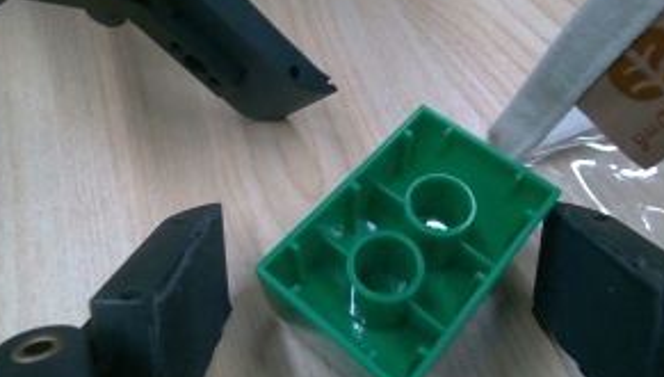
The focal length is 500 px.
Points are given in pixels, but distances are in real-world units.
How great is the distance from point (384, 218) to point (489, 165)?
2.0 centimetres

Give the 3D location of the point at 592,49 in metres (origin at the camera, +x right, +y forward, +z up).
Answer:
(0.045, 0.086, 0.024)

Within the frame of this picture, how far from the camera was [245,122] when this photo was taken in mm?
130

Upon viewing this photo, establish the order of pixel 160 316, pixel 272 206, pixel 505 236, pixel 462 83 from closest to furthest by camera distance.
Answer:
1. pixel 160 316
2. pixel 505 236
3. pixel 272 206
4. pixel 462 83

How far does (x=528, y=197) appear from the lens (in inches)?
3.28

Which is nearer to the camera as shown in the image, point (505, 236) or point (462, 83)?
point (505, 236)

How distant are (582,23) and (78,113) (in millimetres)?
120

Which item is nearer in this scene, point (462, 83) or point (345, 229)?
point (345, 229)

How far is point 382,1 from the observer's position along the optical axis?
155 millimetres

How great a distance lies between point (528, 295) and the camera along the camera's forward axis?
0.104 metres

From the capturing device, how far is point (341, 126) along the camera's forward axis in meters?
0.129

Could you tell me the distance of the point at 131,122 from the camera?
0.130 meters

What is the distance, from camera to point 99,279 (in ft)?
0.352

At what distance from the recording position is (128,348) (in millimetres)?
60

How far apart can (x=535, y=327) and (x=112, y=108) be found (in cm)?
11.6

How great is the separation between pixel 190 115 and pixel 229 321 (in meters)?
0.057

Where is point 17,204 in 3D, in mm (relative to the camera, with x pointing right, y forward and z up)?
(-75, 118, -4)

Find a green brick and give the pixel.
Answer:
(409, 245)
